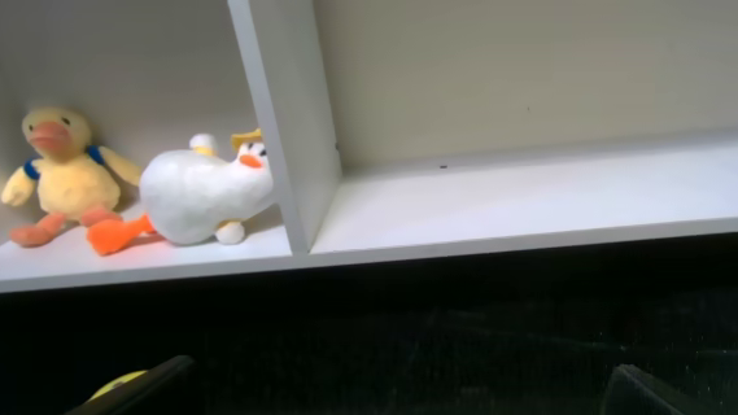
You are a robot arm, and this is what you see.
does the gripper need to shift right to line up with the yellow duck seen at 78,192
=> no
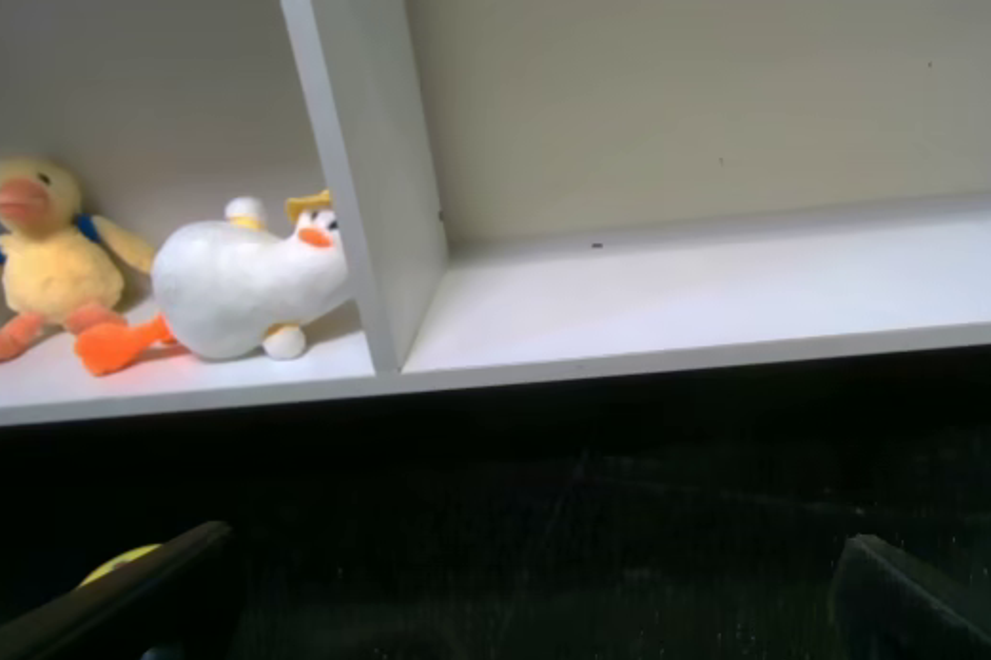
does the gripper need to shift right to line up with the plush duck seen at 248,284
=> no
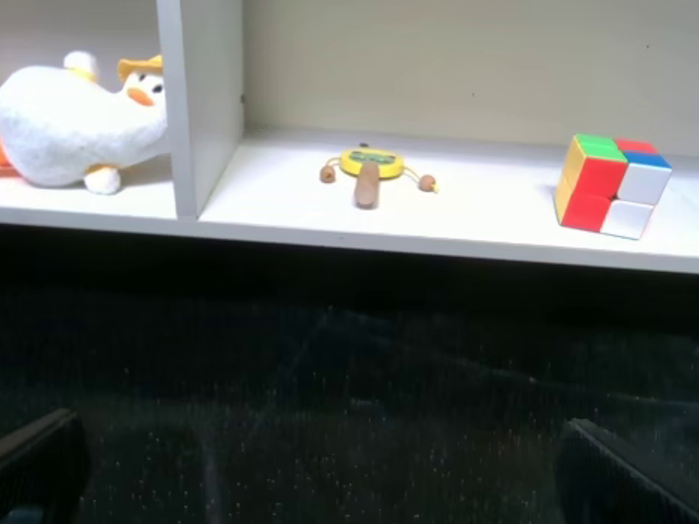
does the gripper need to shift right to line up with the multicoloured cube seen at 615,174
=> yes
